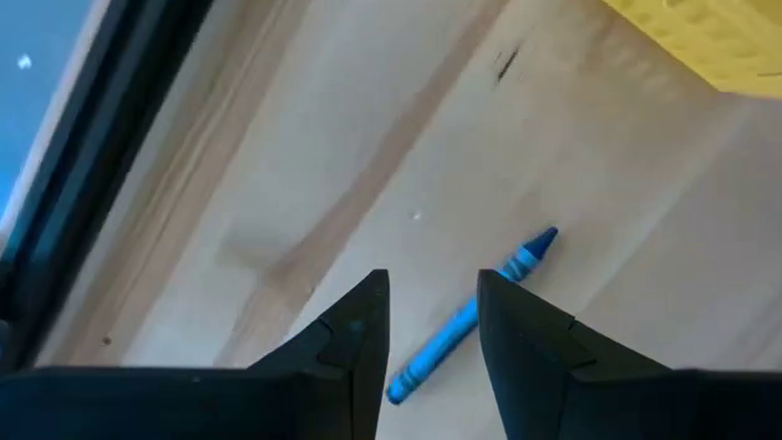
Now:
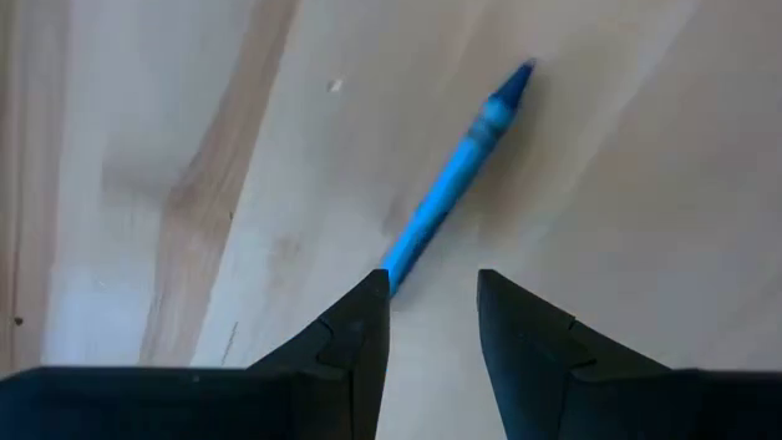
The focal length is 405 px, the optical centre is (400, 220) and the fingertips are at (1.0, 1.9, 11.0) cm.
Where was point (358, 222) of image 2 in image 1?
[409, 314]
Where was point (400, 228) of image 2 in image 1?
[441, 326]
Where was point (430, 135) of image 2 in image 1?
[475, 262]
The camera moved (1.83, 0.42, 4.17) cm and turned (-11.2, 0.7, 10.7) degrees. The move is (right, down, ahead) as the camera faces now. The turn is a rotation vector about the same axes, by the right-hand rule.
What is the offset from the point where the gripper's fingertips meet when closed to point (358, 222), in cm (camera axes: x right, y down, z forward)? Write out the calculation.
Match in image 1: (409, 314)
Lens distortion: small
With the camera's turn undone = (409, 314) rotated by (11.2, -0.7, -10.7) degrees = (413, 231)
Disparity in x = 413 - 358 = 55 px
Pixels from centre = 413 - 400 = 13 px
Depth = (focal length * move right - pixels from centre * move ahead) / disparity = (405 * 1.83 - 13 * 4.17) / 55 = (741.15 - 54.21) / 55 = 686.94 / 55 = 12.5 cm
Right of the camera = (x - centre x) * depth / focal length = (358 - 400) * 12.5 / 405 = -1.3 cm
Down from the camera = (y - centre y) * depth / focal length = (222 - 220) * 12.5 / 405 = 0.1 cm
From the fingertips = (right, down, depth) - fingertips = (-1.3, 0.1, 12.5) - (1.0, 1.9, 11.0) = (-2.3, -1.8, 1.5) cm
Between the fingers? no
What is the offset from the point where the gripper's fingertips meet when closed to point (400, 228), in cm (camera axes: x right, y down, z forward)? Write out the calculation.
Match in image 1: (441, 326)
Lens distortion: small
With the camera's turn undone = (441, 326) rotated by (11.2, -0.7, -10.7) degrees = (446, 236)
Disparity in x = 446 - 400 = 46 px
Pixels from centre = 446 - 400 = 46 px
Depth = (focal length * move right - pixels from centre * move ahead) / disparity = (405 * 1.83 - 46 * 4.17) / 46 = (741.15 - 191.82) / 46 = 549.33 / 46 = 11.9 cm
Right of the camera = (x - centre x) * depth / focal length = (400 - 400) * 11.9 / 405 = 0.0 cm
Down from the camera = (y - centre y) * depth / focal length = (228 - 220) * 11.9 / 405 = 0.2 cm
From the fingertips = (right, down, depth) - fingertips = (0.0, 0.2, 11.9) - (1.0, 1.9, 11.0) = (-1.0, -1.7, 0.9) cm
Between the fingers? maybe
